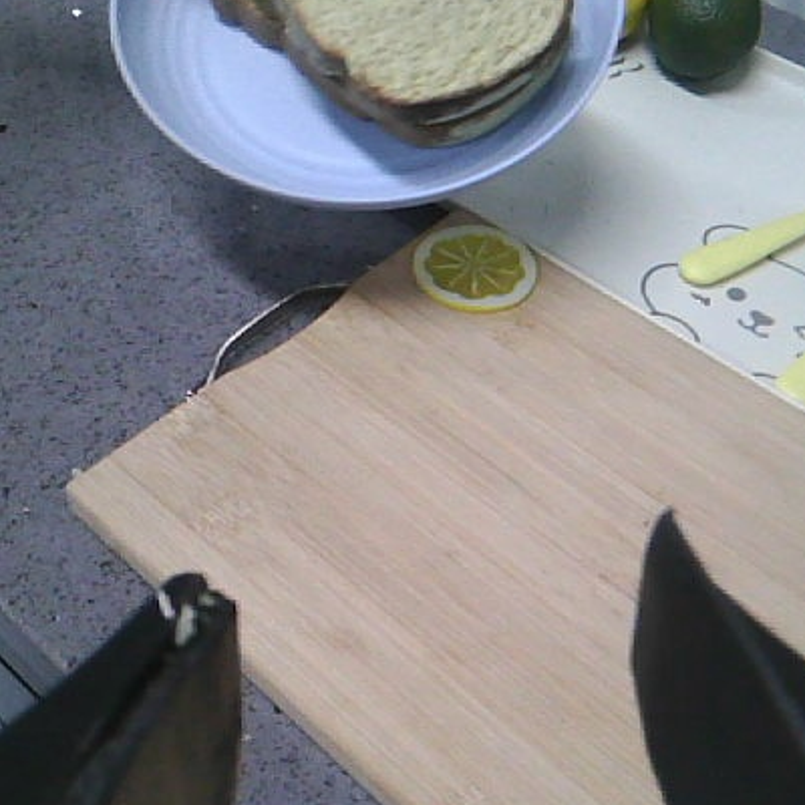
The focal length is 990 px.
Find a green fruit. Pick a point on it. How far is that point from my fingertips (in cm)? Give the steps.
Where the fingertips would meet: at (435, 638), depth ~ 11.7 cm
Green fruit: at (705, 9), depth ~ 58.2 cm
Forward = object depth - fingertip depth = 58.2 - 11.7 = 46.5 cm
Right of the fingertips ~ 16.9 cm
Down from the fingertips ~ -24.1 cm
Total distance = sqrt(forward**2 + right**2 + down**2) = sqrt(46.5**2 + 16.9**2 + (-24.1)**2) = 55.0 cm
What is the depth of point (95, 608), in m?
0.359
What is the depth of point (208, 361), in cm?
44.0
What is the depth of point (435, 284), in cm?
45.7
